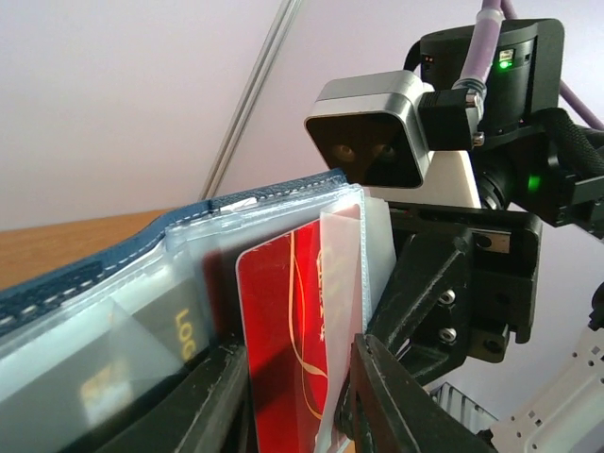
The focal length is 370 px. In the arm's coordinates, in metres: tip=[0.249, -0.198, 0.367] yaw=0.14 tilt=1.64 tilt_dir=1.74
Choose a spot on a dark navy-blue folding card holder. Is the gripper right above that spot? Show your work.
Dark navy-blue folding card holder: pixel (95, 276)
Going straight down, the gripper lands at: (301, 354)
Gap right in the image ≈ -0.046 m
Gap up in the image ≈ -0.025 m (as if seen from straight overhead; perspective puts the point's pixel above the landing spot)
Image right, in the arm's axes = (cos(yaw), sin(yaw)) = (cos(0.14), sin(0.14)) = (0.990, 0.140)
Image up, in the arm's axes = (-sin(yaw), cos(yaw)) = (-0.140, 0.990)
Move = gap right * image right + gap up * image up = -0.046 * (0.990, 0.140) + (-0.025) * (-0.140, 0.990) = (-0.042, -0.031) m
New position = tip + move = (0.249, -0.198) + (-0.042, -0.031) = (0.207, -0.229) m
Distance to move = sqrt((-0.042)^2 + (-0.031)^2) = 0.052 m
Lined up (within 0.02 m)? 0.052 >= 0.02, so no
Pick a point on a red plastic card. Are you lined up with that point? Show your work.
Red plastic card: pixel (284, 330)
Going straight down, the gripper lands at: (301, 354)
Gap right in the image ≈ -0.007 m
Gap up in the image ≈ -0.003 m
Image right, in the arm's axes = (cos(yaw), sin(yaw)) = (cos(0.14), sin(0.14)) = (0.990, 0.140)
Image up, in the arm's axes = (-sin(yaw), cos(yaw)) = (-0.140, 0.990)
Move = gap right * image right + gap up * image up = -0.007 * (0.990, 0.140) + (-0.003) * (-0.140, 0.990) = (-0.007, -0.004) m
New position = tip + move = (0.249, -0.198) + (-0.007, -0.004) = (0.242, -0.202) m
Distance to move = sqrt((-0.007)^2 + (-0.004)^2) = 0.008 m
Lined up (within 0.02 m)? 0.008 < 0.02, so yes
